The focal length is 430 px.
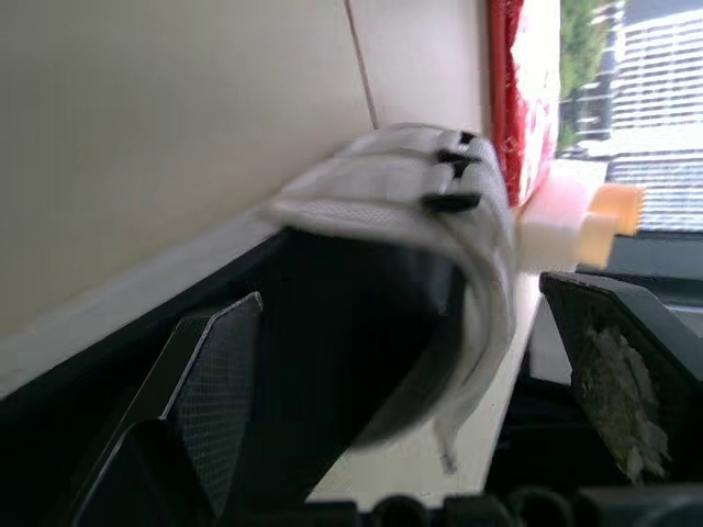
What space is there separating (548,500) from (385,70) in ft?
0.62

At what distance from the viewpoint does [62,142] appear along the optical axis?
8.9cm

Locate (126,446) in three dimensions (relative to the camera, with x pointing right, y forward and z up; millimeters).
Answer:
(-31, 59, -25)

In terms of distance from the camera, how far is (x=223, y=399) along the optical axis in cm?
8.3

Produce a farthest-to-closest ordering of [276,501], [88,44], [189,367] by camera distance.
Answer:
[276,501] → [88,44] → [189,367]

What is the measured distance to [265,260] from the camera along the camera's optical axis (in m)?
0.12

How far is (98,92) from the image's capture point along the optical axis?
94 millimetres

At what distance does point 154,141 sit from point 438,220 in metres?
0.08

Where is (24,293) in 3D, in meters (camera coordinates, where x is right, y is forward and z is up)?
(-0.066, 0.086, -0.005)

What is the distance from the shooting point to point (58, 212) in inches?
3.54

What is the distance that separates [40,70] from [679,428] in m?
0.13

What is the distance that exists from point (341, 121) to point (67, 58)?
10.3 centimetres

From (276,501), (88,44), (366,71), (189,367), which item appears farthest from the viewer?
(366,71)

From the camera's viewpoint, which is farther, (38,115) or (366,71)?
(366,71)

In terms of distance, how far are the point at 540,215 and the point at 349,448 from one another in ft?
1.25

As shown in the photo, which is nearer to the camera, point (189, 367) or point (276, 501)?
point (189, 367)

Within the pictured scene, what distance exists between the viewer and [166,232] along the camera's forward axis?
0.370 feet

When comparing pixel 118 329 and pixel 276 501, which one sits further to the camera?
pixel 276 501

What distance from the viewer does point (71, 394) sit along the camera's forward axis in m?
0.08

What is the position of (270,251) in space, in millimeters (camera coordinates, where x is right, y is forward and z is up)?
(-22, 118, 4)

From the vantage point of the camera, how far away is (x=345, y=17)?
0.551 feet

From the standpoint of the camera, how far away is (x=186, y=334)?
7.7 centimetres

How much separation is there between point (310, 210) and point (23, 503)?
92 millimetres
